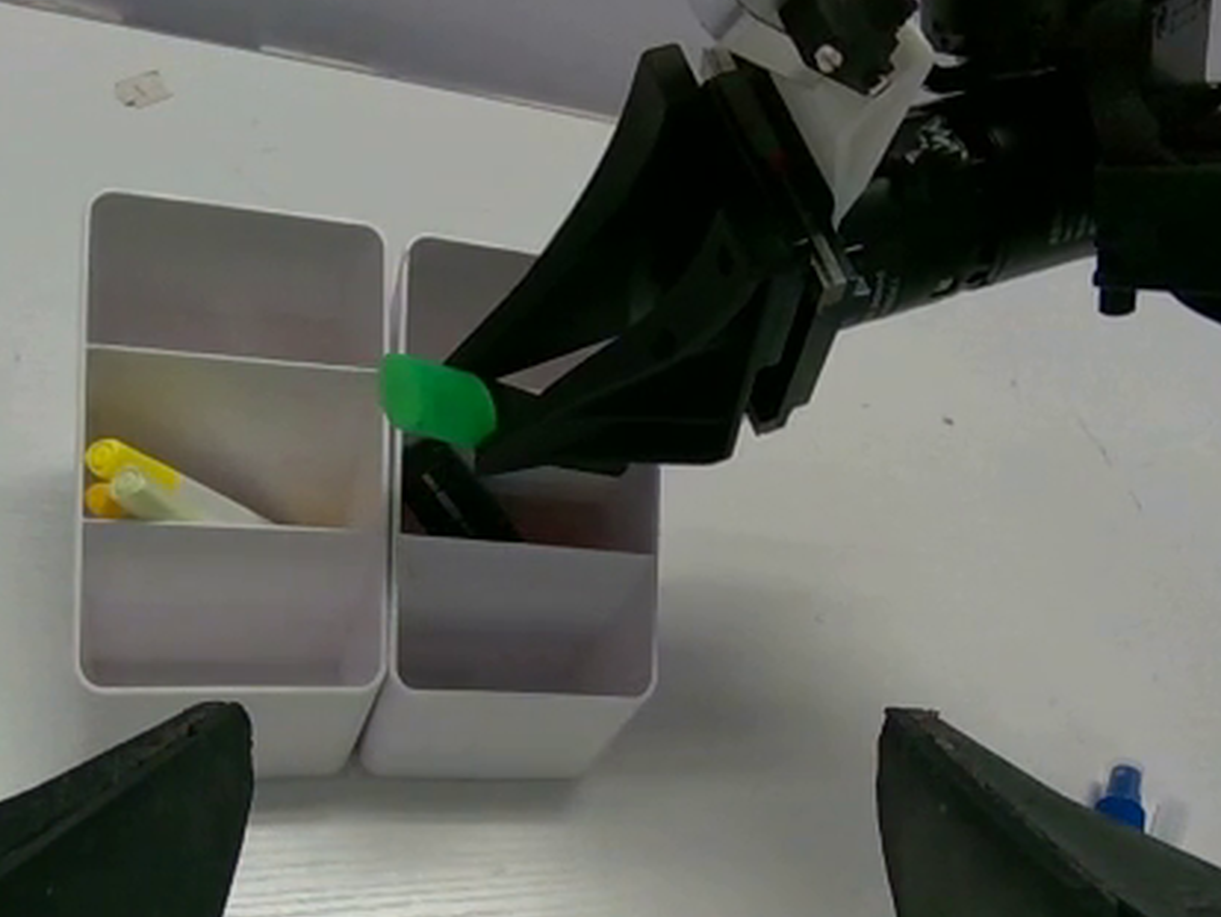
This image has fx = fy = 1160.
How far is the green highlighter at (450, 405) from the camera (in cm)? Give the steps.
True size ≈ 3.3 cm
Edge pixels: (381, 388), (496, 417)
Apparent size = √((496 − 381)² + (417 − 388)²) = 119 px
Depth = focal length × true size ÷ apparent size = 1160 × 3.3 ÷ 119 = 32.2 cm
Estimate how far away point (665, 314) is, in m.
0.301
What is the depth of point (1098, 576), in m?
0.634
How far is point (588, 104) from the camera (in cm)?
74.1
